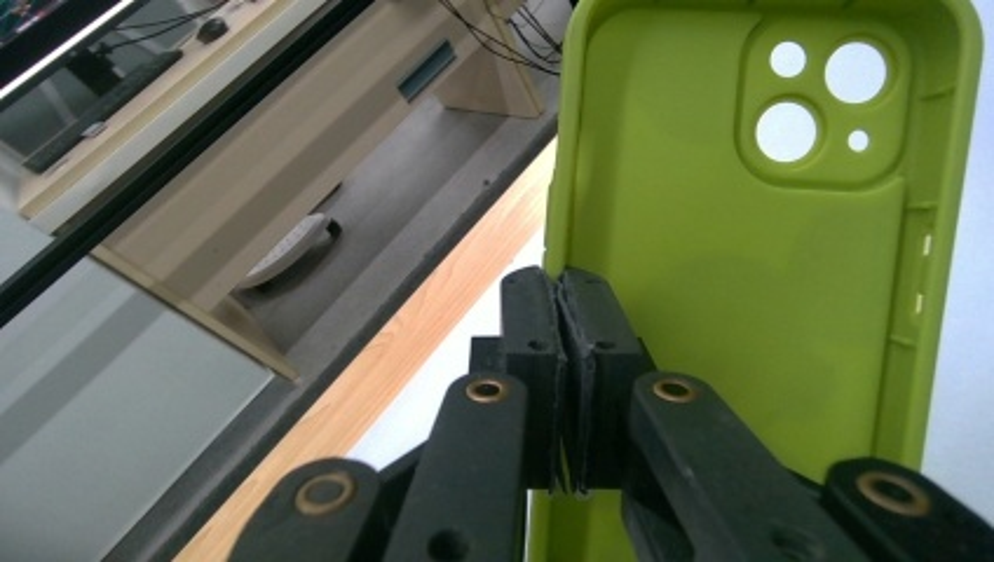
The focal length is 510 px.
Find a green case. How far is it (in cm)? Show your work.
Location: (831, 230)
Endpoints: (549, 204), (950, 246)
Size in the image = sqrt((950 - 549)^2 + (246 - 204)^2) = 403 px
Real size: about 6.9 cm
Distance = focal length * real size / size in the image = 510 * 6.9 / 403 = 8.7 cm
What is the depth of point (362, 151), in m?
1.433
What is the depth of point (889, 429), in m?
0.092
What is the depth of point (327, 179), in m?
1.395
